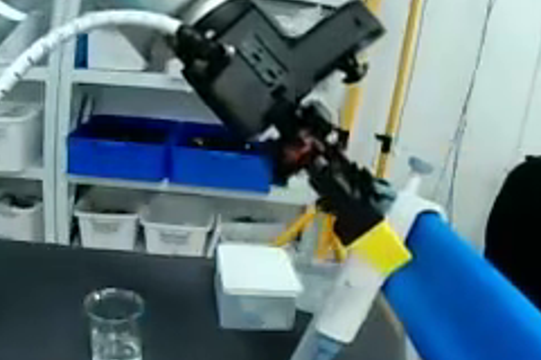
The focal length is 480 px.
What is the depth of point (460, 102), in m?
2.488
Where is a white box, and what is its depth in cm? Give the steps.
Pixel: (258, 284)
Edges: (217, 288), (300, 288)
Span in pixels = 300 - 217 = 83 px
Real span ~ 10.9 cm
Distance = focal length * real span / span in pixels = 480 * 10.9 / 83 = 63.0 cm
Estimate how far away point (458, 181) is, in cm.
267.9
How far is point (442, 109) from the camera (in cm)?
248.6
